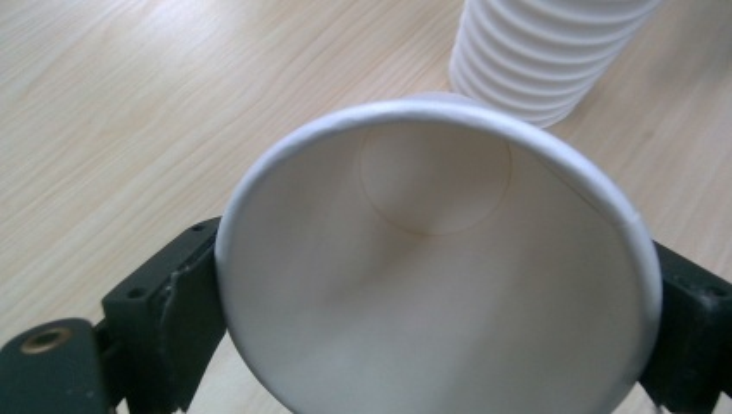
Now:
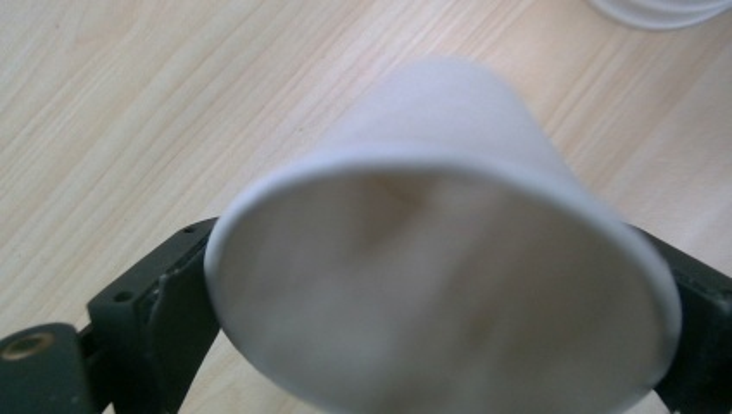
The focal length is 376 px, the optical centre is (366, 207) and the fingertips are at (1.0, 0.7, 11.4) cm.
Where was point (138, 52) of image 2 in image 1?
[149, 140]
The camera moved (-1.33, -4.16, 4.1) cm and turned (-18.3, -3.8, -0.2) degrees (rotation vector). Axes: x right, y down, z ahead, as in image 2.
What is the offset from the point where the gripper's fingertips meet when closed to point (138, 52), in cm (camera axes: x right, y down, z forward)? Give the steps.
Match in image 1: (149, 140)
Lens distortion: small
Without the rotation = (149, 140) rotated by (18.3, 3.8, 0.2) degrees = (159, 8)
Shift in y = 8 - 52 = -44 px
Pixels from centre = 8 - 207 = -199 px
Depth = (focal length · move down - pixels from centre · move ahead) / shift = (376 · (-4.16) - (-199) · 4.1) / (-44) = (-1564.16 - (-815.9)) / (-44) = -748.26 / (-44) = 17.0 cm
Right of the camera = (x - centre x) · depth / focal length = (138 - 366) · 17.0 / 376 = -10.3 cm
Down from the camera = (y - centre y) · depth / focal length = (52 - 207) · 17.0 / 376 = -7.0 cm
Offset = (right, down, depth) - fingertips = (-10.3, -7.0, 17.0) - (1.0, 0.7, 11.4) = (-11.3, -7.7, 5.6) cm
Between the fingers? no
